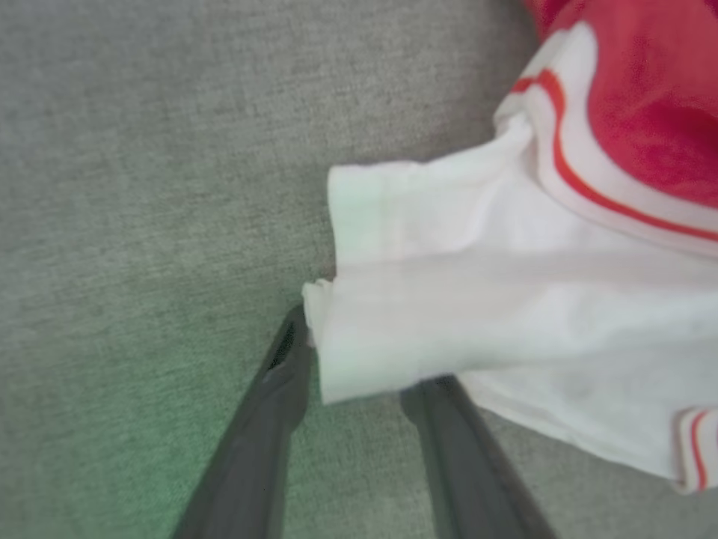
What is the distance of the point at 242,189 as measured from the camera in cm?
8.5

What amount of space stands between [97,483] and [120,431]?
0.01 m

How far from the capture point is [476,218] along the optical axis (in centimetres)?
8.9

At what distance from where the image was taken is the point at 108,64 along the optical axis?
0.269 feet

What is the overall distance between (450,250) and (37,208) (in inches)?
3.83

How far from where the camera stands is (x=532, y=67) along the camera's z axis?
86 mm

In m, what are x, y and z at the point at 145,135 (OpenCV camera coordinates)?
(-0.050, -0.031, 0.083)

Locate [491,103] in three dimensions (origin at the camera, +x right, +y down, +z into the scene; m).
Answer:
(0.032, -0.041, 0.089)

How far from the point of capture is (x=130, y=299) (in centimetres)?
8.4

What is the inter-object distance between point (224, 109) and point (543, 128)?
75mm

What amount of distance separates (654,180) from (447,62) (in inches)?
2.30

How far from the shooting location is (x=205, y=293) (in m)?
0.09

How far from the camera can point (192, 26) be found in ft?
0.27

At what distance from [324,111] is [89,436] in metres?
0.10

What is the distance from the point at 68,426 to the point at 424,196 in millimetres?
100

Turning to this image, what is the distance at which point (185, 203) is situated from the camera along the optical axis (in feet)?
0.28

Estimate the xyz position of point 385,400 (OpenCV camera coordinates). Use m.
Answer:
(0.007, 0.033, 0.093)

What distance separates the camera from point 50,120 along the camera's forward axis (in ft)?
0.27
